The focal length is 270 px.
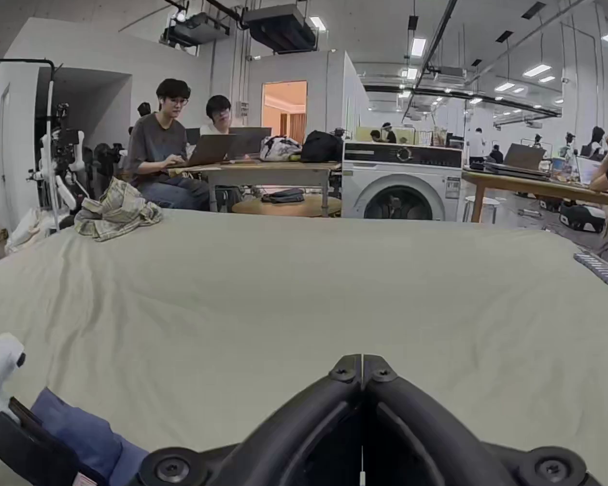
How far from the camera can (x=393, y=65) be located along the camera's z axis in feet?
21.316

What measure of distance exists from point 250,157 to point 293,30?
14.659 ft

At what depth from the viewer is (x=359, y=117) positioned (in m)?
7.053

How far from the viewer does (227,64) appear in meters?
5.083

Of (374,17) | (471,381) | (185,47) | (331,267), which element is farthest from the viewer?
(374,17)

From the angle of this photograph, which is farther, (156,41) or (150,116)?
(156,41)

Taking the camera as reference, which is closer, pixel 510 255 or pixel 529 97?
pixel 510 255

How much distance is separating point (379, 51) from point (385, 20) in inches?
37.81

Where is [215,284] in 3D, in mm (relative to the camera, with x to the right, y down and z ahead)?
(-169, 76, 505)

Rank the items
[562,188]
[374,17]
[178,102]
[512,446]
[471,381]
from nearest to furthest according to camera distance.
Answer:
1. [512,446]
2. [471,381]
3. [562,188]
4. [178,102]
5. [374,17]

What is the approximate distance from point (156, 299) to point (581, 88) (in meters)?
7.021

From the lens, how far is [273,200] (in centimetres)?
194.9

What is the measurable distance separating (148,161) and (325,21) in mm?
7111

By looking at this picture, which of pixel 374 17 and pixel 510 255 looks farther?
pixel 374 17

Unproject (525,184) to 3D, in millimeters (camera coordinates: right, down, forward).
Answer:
(1021, -281, 971)

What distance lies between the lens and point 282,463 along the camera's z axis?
0.057 metres

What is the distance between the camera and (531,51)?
13.560 feet

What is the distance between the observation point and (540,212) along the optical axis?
3.178 metres

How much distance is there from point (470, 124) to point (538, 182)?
265.36 inches

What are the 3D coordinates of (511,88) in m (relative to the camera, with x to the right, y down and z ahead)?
(5.616, -4.487, 5.358)

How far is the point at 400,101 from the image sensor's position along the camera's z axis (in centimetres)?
674.5

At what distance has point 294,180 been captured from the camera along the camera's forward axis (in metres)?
1.459

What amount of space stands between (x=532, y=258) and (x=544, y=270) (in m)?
0.076
